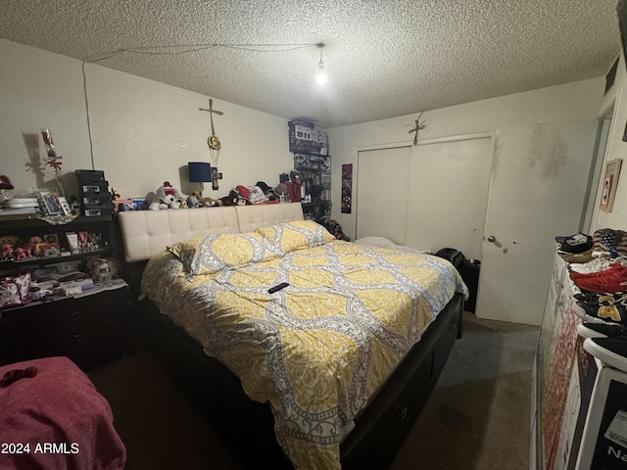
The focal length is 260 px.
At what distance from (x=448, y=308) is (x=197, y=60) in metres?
2.91

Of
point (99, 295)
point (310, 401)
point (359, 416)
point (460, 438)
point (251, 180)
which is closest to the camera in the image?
point (310, 401)

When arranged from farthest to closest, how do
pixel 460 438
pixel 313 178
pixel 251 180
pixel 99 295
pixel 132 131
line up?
pixel 313 178 → pixel 251 180 → pixel 132 131 → pixel 99 295 → pixel 460 438

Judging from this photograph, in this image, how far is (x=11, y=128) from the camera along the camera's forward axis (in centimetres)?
187

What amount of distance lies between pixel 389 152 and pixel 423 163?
0.54 meters

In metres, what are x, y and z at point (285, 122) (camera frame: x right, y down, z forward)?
(-0.40, -1.61, 3.71)

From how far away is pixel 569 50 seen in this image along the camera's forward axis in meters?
1.90

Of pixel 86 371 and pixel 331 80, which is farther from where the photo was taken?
pixel 331 80

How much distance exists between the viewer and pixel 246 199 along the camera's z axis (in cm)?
315

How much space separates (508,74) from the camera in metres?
2.31

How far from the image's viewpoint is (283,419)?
40.3 inches

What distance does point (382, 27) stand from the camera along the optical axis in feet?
5.50

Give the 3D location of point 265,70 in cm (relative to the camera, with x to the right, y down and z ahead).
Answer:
(-43, -145, 227)

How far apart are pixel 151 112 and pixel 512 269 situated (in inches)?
160

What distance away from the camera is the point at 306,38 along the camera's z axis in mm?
1789

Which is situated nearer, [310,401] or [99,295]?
[310,401]

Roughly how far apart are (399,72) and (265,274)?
6.93 feet

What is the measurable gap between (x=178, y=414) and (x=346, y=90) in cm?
311

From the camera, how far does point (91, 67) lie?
7.04 feet

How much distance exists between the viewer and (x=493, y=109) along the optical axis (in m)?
2.88

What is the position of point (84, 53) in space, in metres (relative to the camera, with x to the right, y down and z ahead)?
(-1.76, -1.40, 1.99)

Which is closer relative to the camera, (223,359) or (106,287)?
(223,359)

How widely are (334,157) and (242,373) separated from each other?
3.69 metres
